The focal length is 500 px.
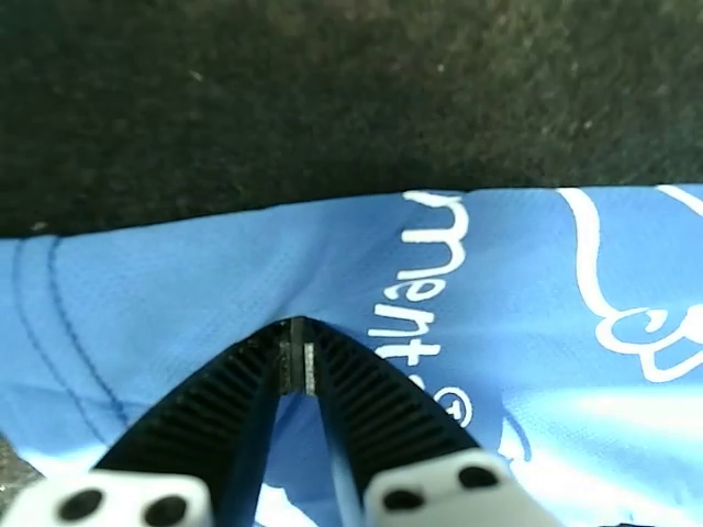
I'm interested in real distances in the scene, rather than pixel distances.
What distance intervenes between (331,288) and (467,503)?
0.063 m

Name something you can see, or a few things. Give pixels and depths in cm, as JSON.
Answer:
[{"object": "blue shirt", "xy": [199, 298], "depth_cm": 11.8}]

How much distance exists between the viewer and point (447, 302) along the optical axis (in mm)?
132

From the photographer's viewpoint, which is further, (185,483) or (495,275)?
(495,275)

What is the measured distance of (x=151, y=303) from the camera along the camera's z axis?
0.117 m

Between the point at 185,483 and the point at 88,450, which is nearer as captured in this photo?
the point at 185,483

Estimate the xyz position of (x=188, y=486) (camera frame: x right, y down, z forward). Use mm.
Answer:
(-22, 34, 73)

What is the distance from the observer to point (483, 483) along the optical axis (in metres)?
0.078

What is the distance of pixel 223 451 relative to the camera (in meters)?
0.086

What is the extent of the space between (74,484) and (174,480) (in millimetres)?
14

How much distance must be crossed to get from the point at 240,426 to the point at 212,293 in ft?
0.119

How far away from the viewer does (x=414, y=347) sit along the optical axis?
0.136m

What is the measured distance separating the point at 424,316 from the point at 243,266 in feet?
0.164

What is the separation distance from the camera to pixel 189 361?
0.123 metres

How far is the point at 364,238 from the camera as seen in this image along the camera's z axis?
120mm

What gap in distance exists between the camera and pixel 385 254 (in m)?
0.122

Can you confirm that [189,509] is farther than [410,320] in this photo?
No

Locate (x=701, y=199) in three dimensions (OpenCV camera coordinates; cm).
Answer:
(9.0, -1.4, 12.5)
